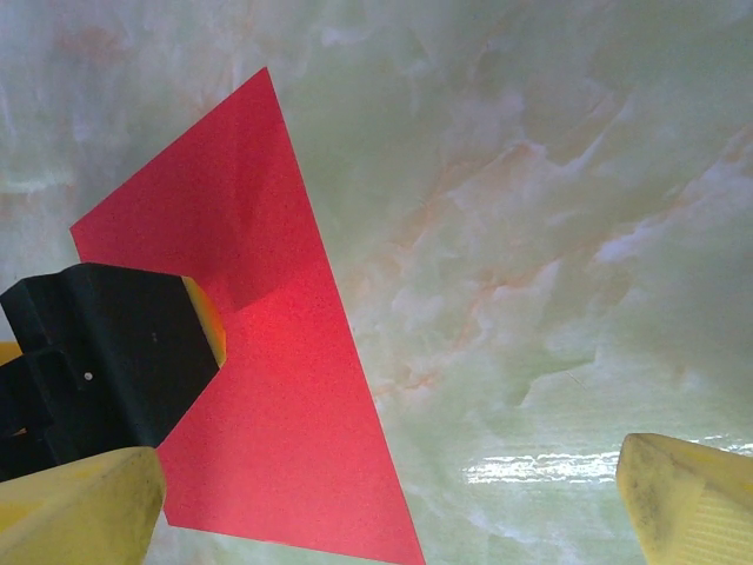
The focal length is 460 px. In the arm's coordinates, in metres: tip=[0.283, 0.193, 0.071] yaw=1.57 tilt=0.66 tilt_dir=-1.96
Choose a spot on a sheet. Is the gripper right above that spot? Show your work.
Sheet: at (282, 399)
Going straight down, the gripper lands at: (500, 369)
Error right in the image ≈ -0.097 m
Error up in the image ≈ -0.034 m
Image right, in the arm's axes = (cos(yaw), sin(yaw)) = (cos(1.57), sin(1.57)) = (0.001, 1.000)
Image up, in the arm's axes = (-sin(yaw), cos(yaw)) = (-1.000, 0.001)
Move = error right · image right + error up · image up = -0.097 · (0.001, 1.000) + (-0.034) · (-1.000, 0.001) = (0.034, -0.097) m
Target = tip + move = (0.283, 0.193) + (0.034, -0.097) = (0.317, 0.096) m
Length of the move = √(0.034² + (-0.097)²) = 0.103 m
Lined up (within 0.02 m)? 0.103 ≥ 0.02, so no
